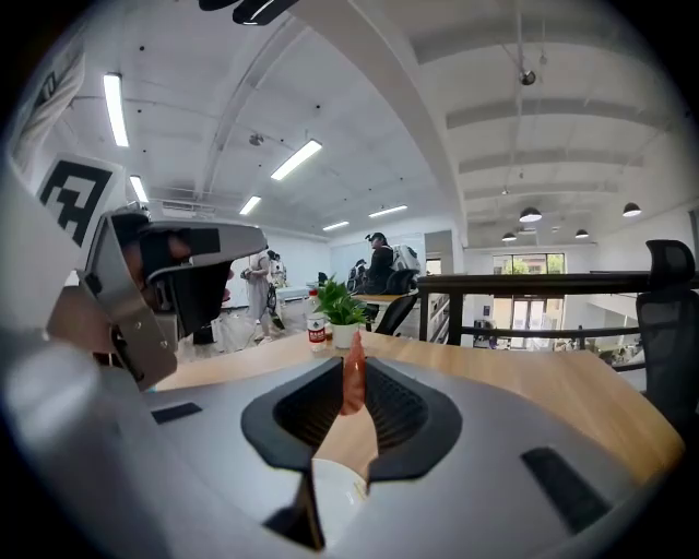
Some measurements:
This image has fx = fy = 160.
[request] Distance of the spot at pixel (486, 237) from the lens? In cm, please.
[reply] 542.8 cm
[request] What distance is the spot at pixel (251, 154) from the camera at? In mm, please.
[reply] 2840 mm
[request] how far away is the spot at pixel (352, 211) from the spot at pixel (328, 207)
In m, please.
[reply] 1.043 m
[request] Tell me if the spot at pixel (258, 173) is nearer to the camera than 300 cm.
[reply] no
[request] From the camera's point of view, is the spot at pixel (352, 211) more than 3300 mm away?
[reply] yes
